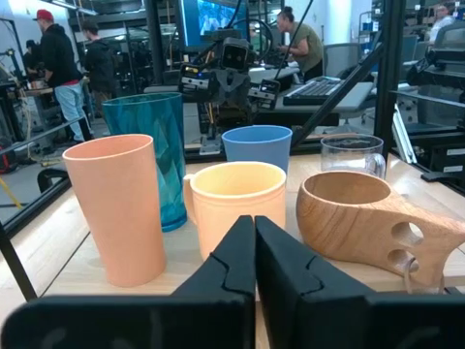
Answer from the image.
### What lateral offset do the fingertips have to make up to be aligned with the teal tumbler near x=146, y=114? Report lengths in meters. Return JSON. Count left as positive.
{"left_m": 0.091}

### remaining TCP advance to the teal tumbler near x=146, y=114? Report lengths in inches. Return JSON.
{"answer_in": 8.9}

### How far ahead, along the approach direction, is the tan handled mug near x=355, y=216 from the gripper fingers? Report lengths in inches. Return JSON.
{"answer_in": 5.6}

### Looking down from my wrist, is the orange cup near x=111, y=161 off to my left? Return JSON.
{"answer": true}

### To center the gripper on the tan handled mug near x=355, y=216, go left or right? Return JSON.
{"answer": "right"}

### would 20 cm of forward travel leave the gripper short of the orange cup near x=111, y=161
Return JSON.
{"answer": false}

